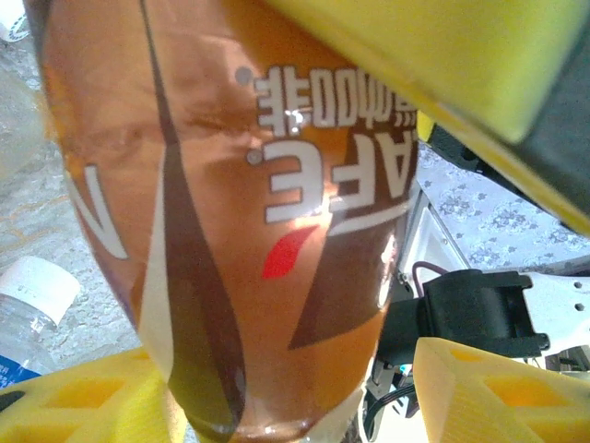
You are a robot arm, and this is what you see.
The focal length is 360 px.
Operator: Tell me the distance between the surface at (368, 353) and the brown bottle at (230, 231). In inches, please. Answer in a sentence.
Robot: distance from the surface at (368, 353) to the brown bottle at (230, 231) is roughly 1.4in
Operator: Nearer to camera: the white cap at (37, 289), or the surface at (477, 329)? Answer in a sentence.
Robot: Of the white cap at (37, 289) and the surface at (477, 329), the one in front from the camera's view is the white cap at (37, 289).
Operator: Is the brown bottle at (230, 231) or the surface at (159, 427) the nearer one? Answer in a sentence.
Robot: Comparing the brown bottle at (230, 231) with the surface at (159, 427), the nearer to the camera is the brown bottle at (230, 231).
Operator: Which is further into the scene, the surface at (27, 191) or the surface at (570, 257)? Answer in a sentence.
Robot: In this photo, of the surface at (27, 191) and the surface at (570, 257), the more distant one is the surface at (570, 257).
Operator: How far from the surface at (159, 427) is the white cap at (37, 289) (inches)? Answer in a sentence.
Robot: The estimated distance from the surface at (159, 427) to the white cap at (37, 289) is 4.6in.
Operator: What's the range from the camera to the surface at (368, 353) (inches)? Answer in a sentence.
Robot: In camera coordinates, the surface at (368, 353) has a depth of 2.5in.
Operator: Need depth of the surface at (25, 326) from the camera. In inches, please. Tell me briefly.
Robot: The depth of the surface at (25, 326) is 5.8in.
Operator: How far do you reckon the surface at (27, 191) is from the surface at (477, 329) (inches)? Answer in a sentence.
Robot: Going straight from the surface at (27, 191) to the surface at (477, 329) covers 12.6in.
